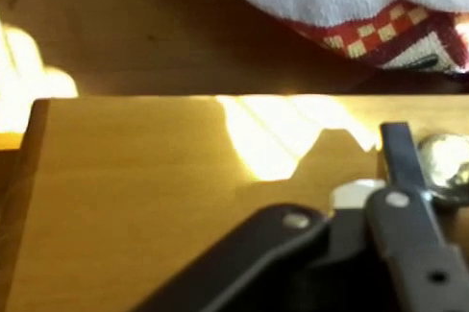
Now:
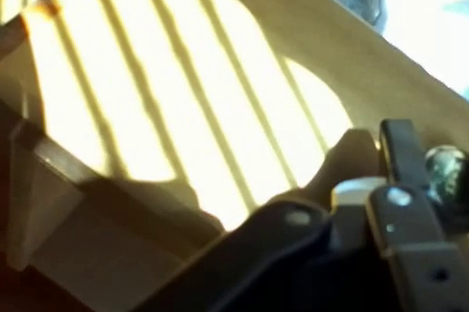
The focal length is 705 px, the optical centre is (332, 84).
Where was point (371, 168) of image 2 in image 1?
moved
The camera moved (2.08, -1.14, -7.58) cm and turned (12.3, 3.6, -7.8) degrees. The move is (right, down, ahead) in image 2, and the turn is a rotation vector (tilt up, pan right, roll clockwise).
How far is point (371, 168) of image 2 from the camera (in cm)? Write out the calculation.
In image 1: it moved, so can't triangulate
Estimated depth ≈ 17.4 cm
